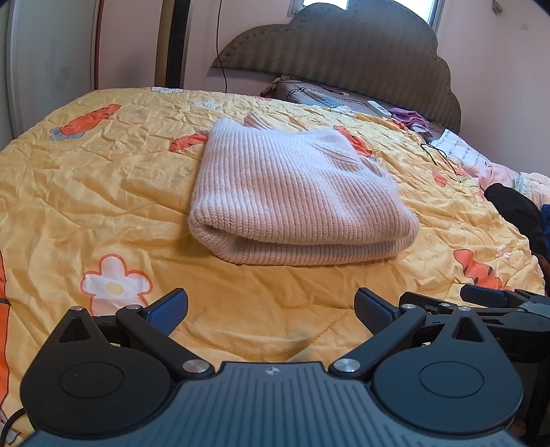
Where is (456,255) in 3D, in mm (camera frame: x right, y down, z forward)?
(276, 38, 313)

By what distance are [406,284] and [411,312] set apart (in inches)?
7.03

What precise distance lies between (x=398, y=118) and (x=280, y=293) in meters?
1.345

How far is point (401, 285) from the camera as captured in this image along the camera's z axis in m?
0.241

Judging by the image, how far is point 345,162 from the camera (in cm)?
31.6

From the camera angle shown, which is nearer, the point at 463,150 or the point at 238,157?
the point at 238,157

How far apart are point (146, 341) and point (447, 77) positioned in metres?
2.387

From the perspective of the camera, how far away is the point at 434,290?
25.0 centimetres

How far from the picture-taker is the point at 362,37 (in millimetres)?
1228

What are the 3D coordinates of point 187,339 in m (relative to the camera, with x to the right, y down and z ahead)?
(-0.061, 0.079, 0.166)

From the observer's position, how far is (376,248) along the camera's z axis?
25.6cm

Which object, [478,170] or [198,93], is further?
[478,170]

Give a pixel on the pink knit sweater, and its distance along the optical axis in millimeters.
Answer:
(296, 203), 226 millimeters

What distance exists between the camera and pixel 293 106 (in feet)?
2.456

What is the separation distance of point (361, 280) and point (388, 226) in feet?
0.195

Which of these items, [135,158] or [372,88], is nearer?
[135,158]

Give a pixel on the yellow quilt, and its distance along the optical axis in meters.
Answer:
[103,193], 0.261 meters

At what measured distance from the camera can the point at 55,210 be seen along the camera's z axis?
0.219m

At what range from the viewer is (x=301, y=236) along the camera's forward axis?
22.0 cm
